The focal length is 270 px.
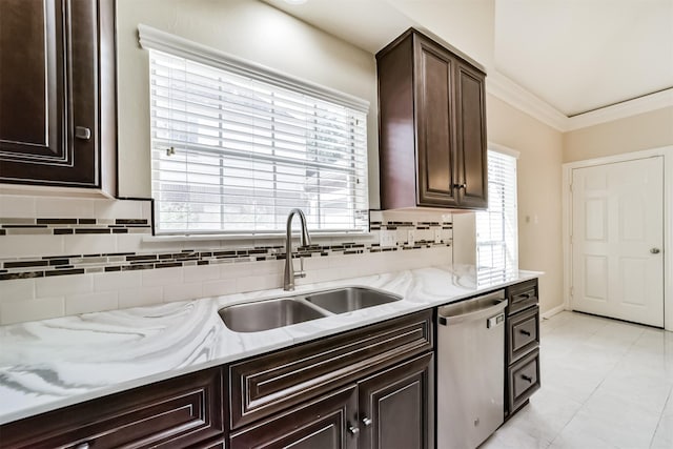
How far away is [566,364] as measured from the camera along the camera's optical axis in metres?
2.41

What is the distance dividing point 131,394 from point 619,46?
4.37m

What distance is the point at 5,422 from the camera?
1.70 ft

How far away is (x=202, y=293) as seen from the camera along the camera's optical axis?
132 cm

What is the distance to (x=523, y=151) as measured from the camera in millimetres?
3199

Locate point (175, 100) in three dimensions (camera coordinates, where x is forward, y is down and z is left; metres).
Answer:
(1.30, -0.59, 0.77)

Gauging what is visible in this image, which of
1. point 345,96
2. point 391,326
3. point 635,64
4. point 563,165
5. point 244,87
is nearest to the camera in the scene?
point 391,326

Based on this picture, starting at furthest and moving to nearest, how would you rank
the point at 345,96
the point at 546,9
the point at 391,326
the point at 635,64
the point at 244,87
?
the point at 635,64 > the point at 546,9 > the point at 345,96 > the point at 244,87 > the point at 391,326

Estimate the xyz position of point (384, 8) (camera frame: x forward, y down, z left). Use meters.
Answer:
(1.58, -1.25, -0.28)

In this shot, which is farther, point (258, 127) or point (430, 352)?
point (258, 127)

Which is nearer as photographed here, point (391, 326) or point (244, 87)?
point (391, 326)

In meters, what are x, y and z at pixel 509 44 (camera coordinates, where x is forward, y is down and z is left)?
(2.53, -1.67, -1.61)

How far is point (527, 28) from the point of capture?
2.41 m

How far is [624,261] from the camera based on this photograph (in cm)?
340

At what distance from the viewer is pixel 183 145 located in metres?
1.32

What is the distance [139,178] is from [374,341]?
1239 millimetres

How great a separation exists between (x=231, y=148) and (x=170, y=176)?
1.07 feet

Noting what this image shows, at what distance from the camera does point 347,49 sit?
6.23 ft

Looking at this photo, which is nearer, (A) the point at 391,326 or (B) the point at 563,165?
(A) the point at 391,326

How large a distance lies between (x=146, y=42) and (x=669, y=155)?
4.95 m

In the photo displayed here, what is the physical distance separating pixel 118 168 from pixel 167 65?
546 millimetres

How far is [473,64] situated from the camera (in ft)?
6.80

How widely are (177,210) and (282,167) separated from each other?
602 millimetres
